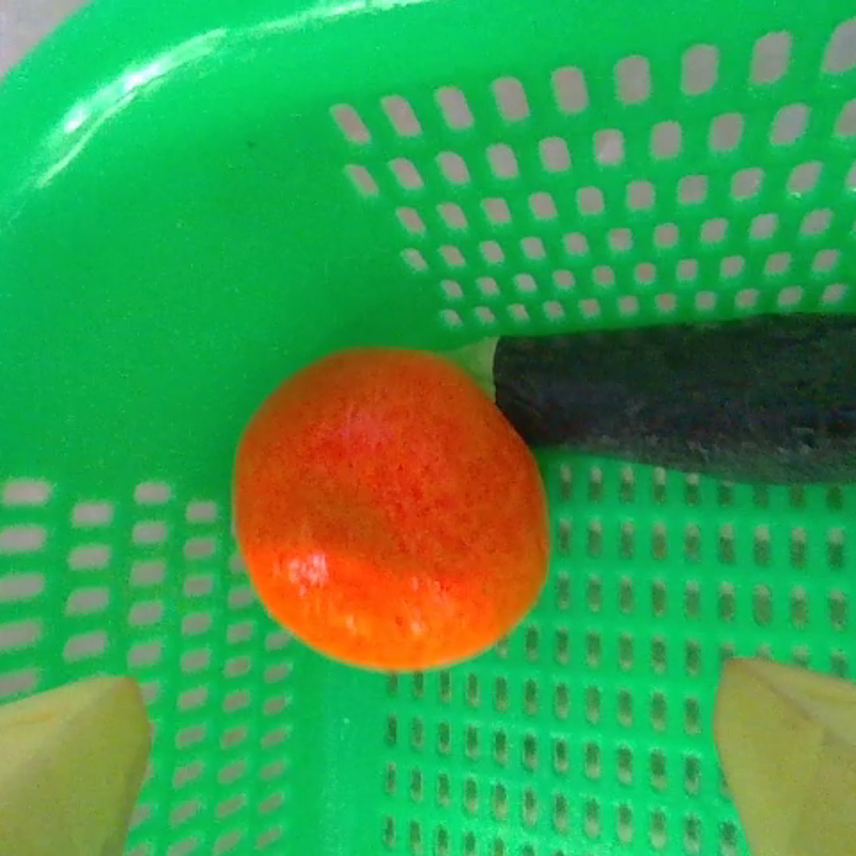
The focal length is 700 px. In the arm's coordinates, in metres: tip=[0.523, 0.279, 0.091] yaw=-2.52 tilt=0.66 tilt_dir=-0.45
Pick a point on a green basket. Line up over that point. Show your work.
Green basket: at (143, 197)
Where the gripper would land: (494, 654)
Gap right in the image ≈ -0.035 m
Gap up in the image ≈ 0.071 m
Image right, in the arm's axes = (cos(yaw), sin(yaw)) = (cos(-2.52), sin(-2.52)) = (-0.813, -0.582)
Image up, in the arm's axes = (-sin(yaw), cos(yaw)) = (0.582, -0.813)
Move = gap right * image right + gap up * image up = -0.035 * (-0.813, -0.582) + 0.071 * (0.582, -0.813) = (0.070, -0.037) m
Goal = tip + move = (0.523, 0.279) + (0.070, -0.037) = (0.593, 0.242) m
Length of the move = sqrt(0.070^2 + (-0.037)^2) = 0.079 m
Lined up to begin with (within 0.02 m)? 0.079 >= 0.02, so no
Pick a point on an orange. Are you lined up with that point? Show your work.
Orange: at (389, 505)
Where the gripper would land: (494, 654)
Gap right in the image ≈ -0.012 m
Gap up in the image ≈ 0.027 m
Image right, in the arm's axes = (cos(yaw), sin(yaw)) = (cos(-2.52), sin(-2.52)) = (-0.813, -0.582)
Image up, in the arm's axes = (-sin(yaw), cos(yaw)) = (0.582, -0.813)
Move = gap right * image right + gap up * image up = -0.012 * (-0.813, -0.582) + 0.027 * (0.582, -0.813) = (0.025, -0.015) m
Goal = tip + move = (0.523, 0.279) + (0.025, -0.015) = (0.548, 0.264) m
Length of the move = sqrt(0.025^2 + (-0.015)^2) = 0.029 m
Lined up (within 0.02 m)? 0.029 >= 0.02, so no
